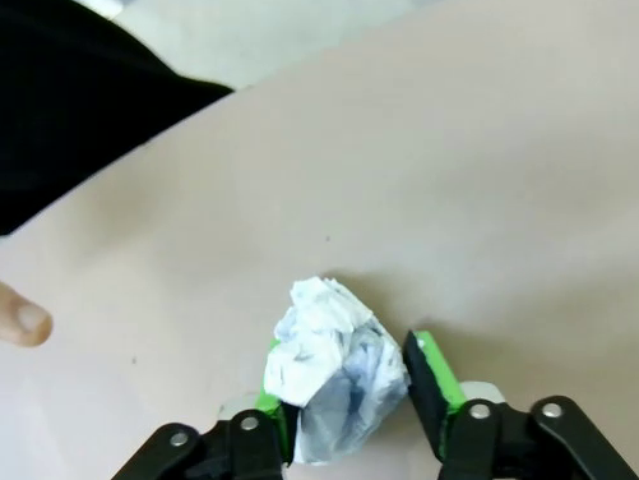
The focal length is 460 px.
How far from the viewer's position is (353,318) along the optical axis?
0.138m

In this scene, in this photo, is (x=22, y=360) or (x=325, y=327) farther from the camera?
(x=22, y=360)

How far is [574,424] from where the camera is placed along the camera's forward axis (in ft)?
0.292

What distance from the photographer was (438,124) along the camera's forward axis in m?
0.157

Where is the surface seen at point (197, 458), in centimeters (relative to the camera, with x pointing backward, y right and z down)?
(-9.7, -2.8, 5.0)

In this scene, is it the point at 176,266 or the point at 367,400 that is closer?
the point at 367,400

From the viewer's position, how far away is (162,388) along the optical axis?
20.3 cm

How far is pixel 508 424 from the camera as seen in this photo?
10.1 cm

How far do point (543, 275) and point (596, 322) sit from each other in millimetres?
24

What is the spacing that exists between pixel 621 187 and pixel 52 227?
0.907 ft

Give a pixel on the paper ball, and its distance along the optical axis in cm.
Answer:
[328, 365], 12.7 cm

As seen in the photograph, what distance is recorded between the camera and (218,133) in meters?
0.194

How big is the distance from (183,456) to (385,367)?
6.4 cm

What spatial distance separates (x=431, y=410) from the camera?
116 millimetres

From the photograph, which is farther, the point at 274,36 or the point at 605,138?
the point at 274,36

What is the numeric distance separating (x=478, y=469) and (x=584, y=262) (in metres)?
0.085

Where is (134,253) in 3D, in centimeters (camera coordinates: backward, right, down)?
(-21.2, -8.8, 0.6)

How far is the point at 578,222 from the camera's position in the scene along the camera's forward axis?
137mm
